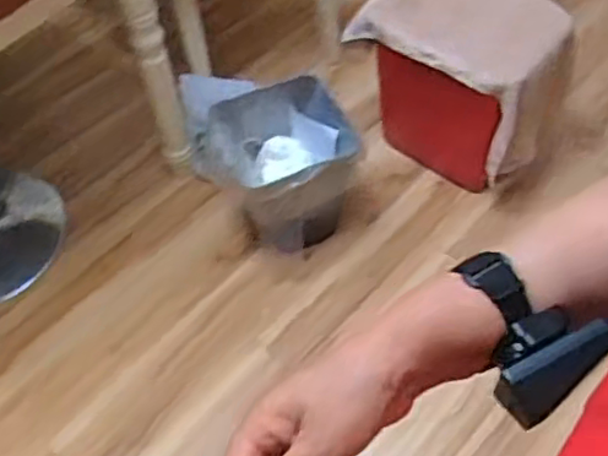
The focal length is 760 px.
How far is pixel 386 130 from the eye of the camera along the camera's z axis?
5.473 ft

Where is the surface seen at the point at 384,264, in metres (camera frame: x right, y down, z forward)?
(0.165, 0.074, 1.545)

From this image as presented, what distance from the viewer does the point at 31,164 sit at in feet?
5.953

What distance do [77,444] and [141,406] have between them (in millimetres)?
131

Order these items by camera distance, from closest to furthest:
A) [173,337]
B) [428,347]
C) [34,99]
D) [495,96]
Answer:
[428,347]
[495,96]
[173,337]
[34,99]

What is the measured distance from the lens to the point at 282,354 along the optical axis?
146.1 centimetres

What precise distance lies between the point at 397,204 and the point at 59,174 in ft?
2.668

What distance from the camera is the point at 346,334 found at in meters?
1.488

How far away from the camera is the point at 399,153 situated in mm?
1685

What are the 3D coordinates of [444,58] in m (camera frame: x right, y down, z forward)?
(0.255, -0.308, 1.354)

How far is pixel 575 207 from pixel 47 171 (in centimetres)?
123.2

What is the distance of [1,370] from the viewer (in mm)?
1539

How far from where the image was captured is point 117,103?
1.851 metres

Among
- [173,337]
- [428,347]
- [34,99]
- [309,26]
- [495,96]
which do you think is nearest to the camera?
[428,347]

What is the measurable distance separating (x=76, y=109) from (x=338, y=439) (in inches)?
62.78

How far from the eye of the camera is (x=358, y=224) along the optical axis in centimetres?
165.0

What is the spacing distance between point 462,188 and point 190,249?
2.004ft

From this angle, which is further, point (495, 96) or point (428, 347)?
point (495, 96)

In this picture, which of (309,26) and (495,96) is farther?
(309,26)

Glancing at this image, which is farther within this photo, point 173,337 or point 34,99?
point 34,99

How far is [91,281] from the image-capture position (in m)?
1.677

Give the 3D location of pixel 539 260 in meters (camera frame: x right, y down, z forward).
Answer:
(0.527, 0.072, 1.679)

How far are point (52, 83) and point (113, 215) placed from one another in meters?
0.352
